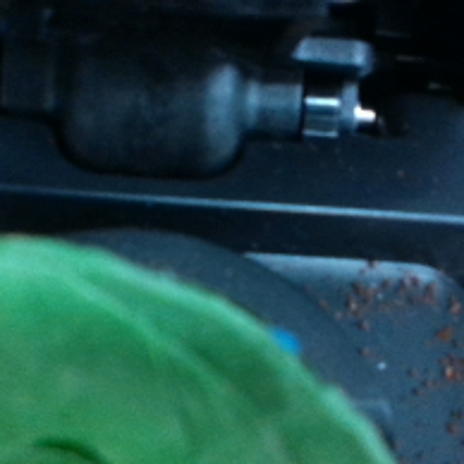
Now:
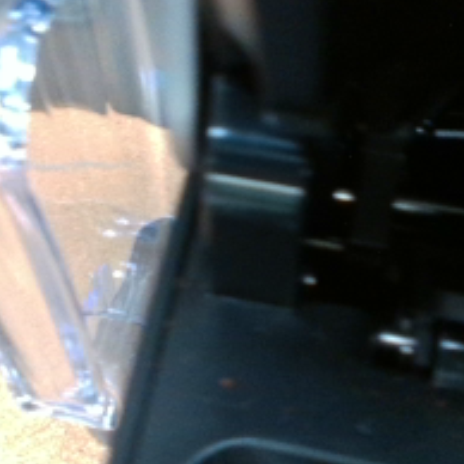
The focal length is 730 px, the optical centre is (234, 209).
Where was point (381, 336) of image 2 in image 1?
out of view
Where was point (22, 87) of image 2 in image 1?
out of view
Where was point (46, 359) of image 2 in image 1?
out of view
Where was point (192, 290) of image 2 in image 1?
out of view
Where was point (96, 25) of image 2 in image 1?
out of view
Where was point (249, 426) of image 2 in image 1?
out of view
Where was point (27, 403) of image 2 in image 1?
out of view
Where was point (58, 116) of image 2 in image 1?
out of view
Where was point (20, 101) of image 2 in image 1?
out of view
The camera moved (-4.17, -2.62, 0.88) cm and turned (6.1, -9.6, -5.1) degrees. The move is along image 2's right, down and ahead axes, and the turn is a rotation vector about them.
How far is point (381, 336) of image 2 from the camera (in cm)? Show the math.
Same point in image 1: out of view, so can't triangulate
Depth by eye ≈ 9.3 cm
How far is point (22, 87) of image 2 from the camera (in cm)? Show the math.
Same point in image 1: out of view, so can't triangulate
Depth by eye ≈ 12.1 cm
